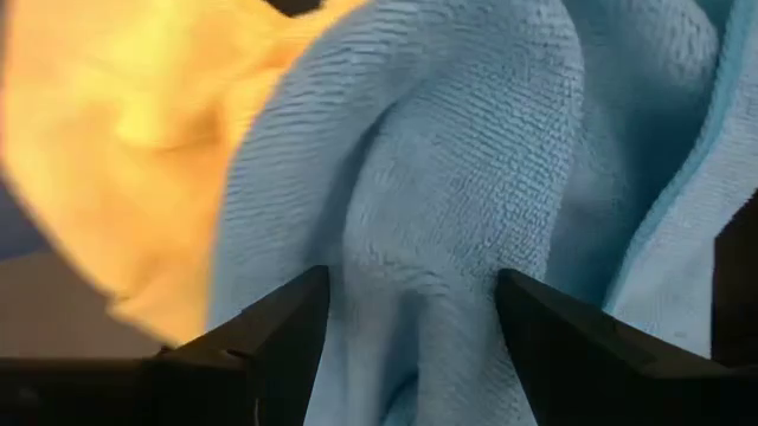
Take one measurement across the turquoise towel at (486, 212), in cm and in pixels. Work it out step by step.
Physical span ≈ 14.7 cm
Opposite edges: (223, 212), (733, 212)
Apparent span = 733 - 223 = 510 px
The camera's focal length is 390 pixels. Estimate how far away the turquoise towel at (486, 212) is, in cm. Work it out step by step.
Depth = focal length × physical span / apparent span = 390 × 14.7 / 510 = 11.2 cm
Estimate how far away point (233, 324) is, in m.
0.07
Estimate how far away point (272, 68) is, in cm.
13.2
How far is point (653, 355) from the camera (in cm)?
6.1
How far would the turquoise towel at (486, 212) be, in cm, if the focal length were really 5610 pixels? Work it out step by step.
Depth = focal length × physical span / apparent span = 5610 × 14.7 / 510 = 161.7 cm
